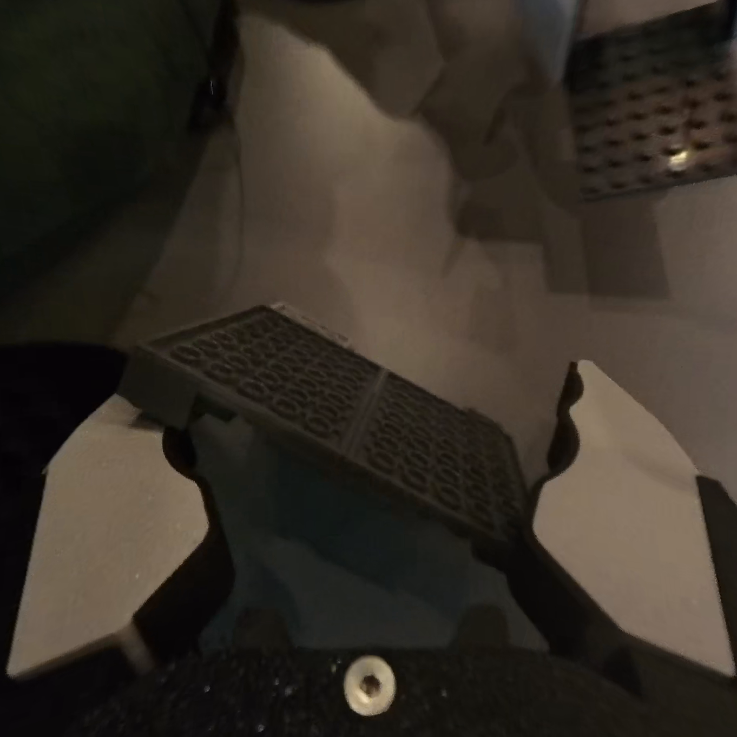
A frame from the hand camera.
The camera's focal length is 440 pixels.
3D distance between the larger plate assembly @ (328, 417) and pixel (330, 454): 1.3cm.
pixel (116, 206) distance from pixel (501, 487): 20.9cm.
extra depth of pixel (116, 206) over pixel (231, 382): 11.3cm.
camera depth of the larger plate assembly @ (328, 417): 9.8cm.
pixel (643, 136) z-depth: 13.8cm.
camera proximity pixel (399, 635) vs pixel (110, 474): Pixel (110, 474).
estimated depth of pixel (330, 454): 8.7cm.
